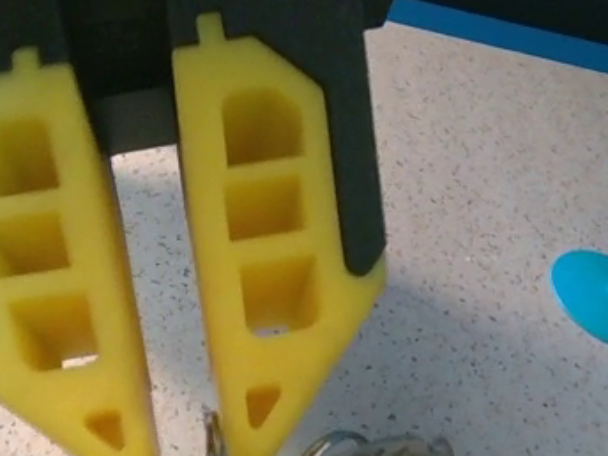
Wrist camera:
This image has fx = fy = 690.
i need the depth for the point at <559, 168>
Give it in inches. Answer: roughly 20.3 in
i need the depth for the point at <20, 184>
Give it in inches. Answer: roughly 3.8 in
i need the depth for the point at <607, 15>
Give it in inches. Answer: roughly 27.3 in
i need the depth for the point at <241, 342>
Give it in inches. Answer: roughly 3.7 in
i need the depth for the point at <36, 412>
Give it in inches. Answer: roughly 3.5 in
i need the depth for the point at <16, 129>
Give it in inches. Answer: roughly 3.6 in
